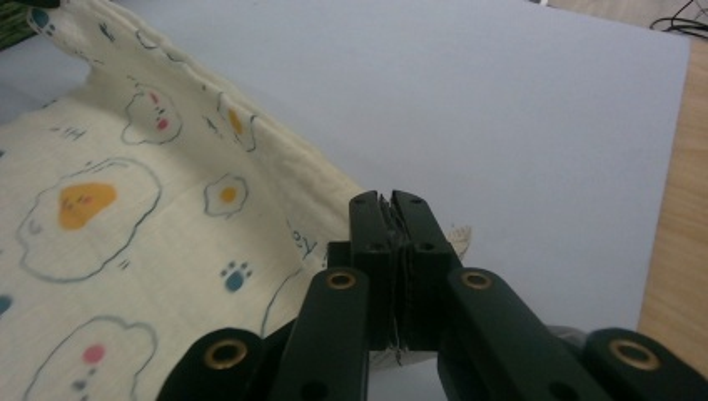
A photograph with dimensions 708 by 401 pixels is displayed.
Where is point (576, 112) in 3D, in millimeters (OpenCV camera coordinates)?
(152, -59, 245)

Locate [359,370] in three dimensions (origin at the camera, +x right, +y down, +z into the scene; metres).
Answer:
(0.001, 0.024, 0.050)

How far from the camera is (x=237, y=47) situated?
1.011 ft

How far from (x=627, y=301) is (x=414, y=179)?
0.12m

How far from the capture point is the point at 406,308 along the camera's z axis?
81mm

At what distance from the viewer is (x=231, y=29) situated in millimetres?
327

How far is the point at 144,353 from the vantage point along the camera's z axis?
0.536ft

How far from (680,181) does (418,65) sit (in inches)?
7.30

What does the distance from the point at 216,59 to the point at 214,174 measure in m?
0.14

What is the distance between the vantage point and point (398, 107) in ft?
0.83

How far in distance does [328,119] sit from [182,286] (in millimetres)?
138

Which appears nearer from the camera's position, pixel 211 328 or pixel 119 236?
pixel 211 328

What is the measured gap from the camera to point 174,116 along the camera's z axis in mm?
233

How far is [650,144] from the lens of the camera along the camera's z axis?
22.7 centimetres

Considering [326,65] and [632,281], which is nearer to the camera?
[632,281]

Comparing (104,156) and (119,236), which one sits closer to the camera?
(119,236)

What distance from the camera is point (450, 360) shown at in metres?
0.07

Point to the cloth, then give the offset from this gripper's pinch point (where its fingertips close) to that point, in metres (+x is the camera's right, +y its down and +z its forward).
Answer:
(102, 251), offset (-0.143, 0.021, 0.081)
